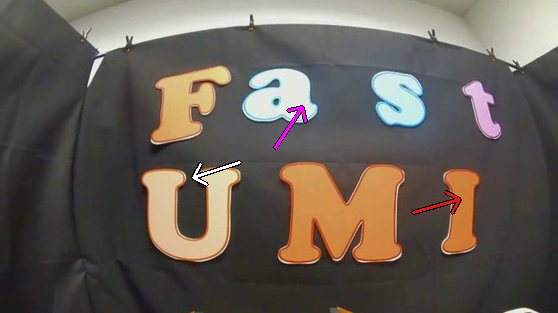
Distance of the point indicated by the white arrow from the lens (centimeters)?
~79.3 cm.
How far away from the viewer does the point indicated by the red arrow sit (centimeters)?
~72.3 cm.
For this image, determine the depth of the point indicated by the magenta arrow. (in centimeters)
~85.5 cm.
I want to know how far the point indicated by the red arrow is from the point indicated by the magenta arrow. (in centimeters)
~64.3 cm.
